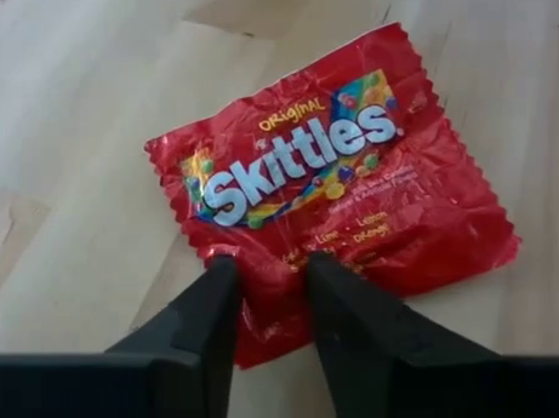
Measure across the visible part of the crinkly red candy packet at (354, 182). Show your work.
Real span ~ 7.5 cm
Endpoints: (197, 250), (459, 138)
Span in the image = sqrt((459 - 197)**2 + (250 - 138)**2) = 285 px
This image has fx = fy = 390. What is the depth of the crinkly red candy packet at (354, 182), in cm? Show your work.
Distance = focal length * real span / span in the image = 390 * 7.5 / 285 = 10.3 cm
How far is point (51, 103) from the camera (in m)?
0.136
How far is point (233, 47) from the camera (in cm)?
13.6
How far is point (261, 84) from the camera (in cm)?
12.8
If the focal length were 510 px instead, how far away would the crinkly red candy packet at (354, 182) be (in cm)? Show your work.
Distance = focal length * real span / span in the image = 510 * 7.5 / 285 = 13.4 cm
